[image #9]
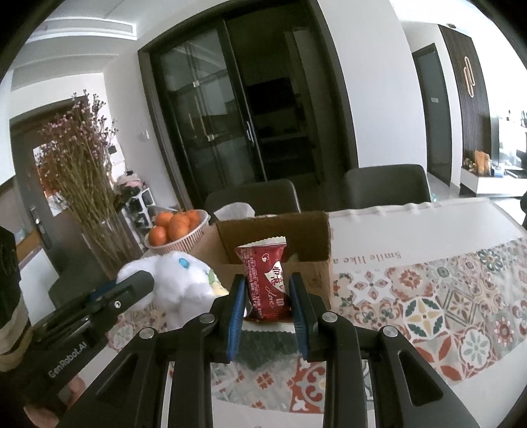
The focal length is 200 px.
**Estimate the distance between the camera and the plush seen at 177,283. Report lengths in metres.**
~0.136 m

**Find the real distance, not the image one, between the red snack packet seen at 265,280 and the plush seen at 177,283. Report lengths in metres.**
~0.070 m

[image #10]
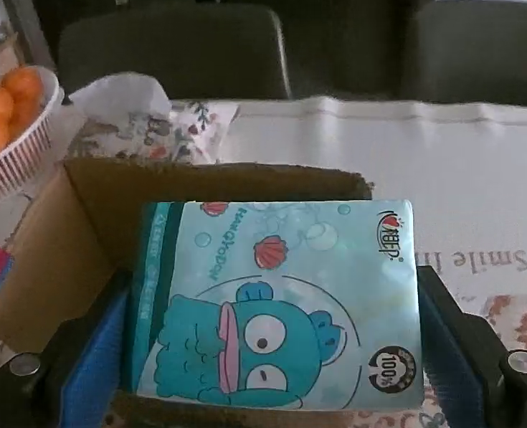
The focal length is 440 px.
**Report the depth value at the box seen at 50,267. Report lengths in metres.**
~0.312 m

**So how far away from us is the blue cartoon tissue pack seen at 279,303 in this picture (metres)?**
~0.099 m

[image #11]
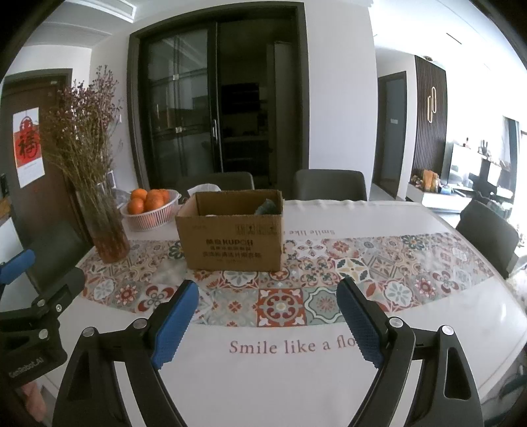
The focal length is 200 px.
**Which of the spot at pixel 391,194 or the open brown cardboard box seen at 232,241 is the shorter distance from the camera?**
The open brown cardboard box seen at 232,241

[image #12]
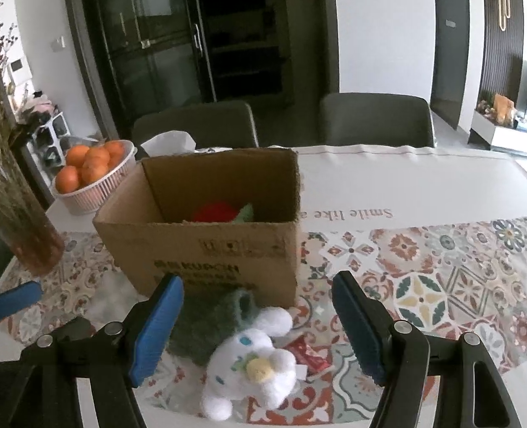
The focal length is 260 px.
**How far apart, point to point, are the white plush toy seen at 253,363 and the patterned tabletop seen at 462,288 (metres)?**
~0.322 m

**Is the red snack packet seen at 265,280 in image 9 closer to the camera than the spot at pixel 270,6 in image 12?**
Yes

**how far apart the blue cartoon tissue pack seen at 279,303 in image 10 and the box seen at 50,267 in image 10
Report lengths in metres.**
~0.272 m

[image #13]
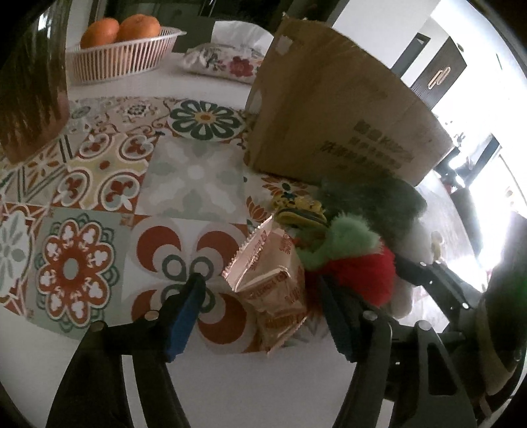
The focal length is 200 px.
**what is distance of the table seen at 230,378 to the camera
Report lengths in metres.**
~0.103 m

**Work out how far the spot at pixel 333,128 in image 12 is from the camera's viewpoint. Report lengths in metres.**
~0.649 m

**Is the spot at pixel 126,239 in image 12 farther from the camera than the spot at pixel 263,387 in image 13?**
Yes

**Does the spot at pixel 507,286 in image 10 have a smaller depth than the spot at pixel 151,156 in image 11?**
Yes

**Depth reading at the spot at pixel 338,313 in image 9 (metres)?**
~0.329 m

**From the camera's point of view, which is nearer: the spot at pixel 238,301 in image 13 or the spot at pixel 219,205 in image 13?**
The spot at pixel 238,301 in image 13

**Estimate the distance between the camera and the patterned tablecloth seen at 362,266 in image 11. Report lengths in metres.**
~0.471 m

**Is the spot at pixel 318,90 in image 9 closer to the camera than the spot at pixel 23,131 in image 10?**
No

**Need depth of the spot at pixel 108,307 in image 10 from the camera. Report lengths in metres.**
~0.098 m

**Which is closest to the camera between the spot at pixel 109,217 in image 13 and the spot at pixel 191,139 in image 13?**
The spot at pixel 109,217 in image 13

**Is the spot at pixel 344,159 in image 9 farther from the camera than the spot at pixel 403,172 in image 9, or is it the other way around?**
The spot at pixel 344,159 in image 9

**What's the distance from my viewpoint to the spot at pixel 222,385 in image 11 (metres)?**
~0.238 m

